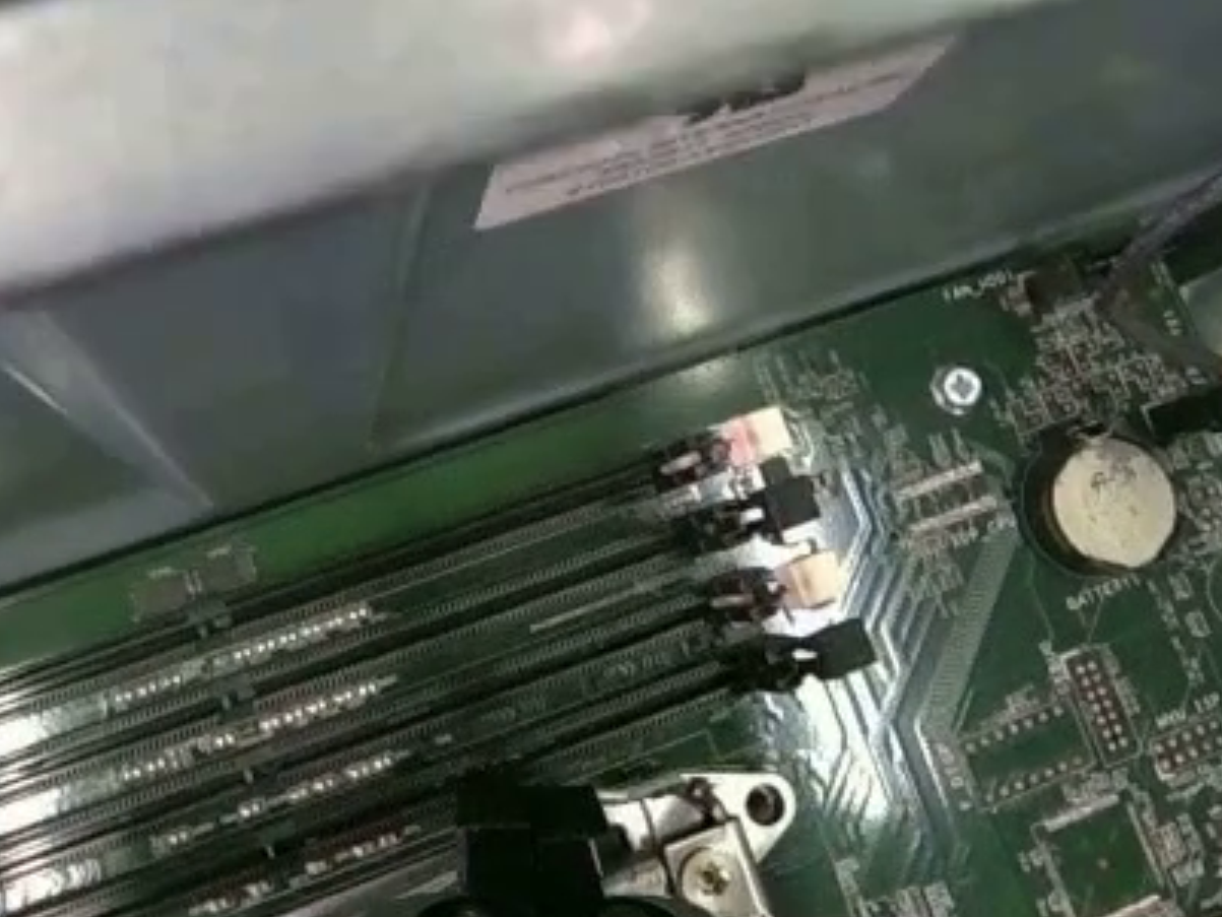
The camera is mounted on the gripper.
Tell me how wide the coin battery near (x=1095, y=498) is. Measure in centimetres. 2.2
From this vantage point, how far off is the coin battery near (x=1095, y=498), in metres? 0.182
